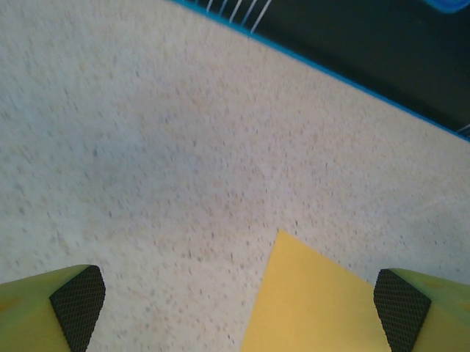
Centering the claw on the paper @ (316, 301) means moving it 3 inches right and 7 inches down.
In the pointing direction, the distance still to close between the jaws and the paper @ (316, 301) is 5 inches.
